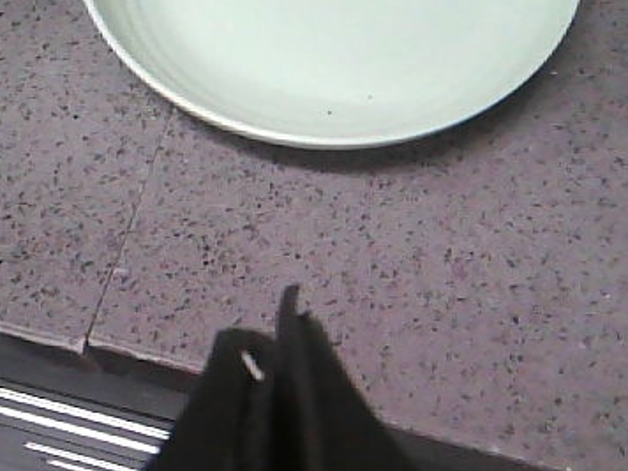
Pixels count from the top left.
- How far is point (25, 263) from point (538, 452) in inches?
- Roughly 7.1 inches
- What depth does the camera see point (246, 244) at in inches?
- Roughly 12.1 inches
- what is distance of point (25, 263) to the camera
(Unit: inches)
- Roughly 11.8 inches
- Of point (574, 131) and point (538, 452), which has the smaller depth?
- Point (538, 452)
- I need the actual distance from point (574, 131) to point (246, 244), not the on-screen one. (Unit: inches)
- Roughly 5.2 inches
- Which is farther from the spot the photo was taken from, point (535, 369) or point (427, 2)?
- Point (427, 2)
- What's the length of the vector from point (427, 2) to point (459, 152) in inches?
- Roughly 2.6 inches
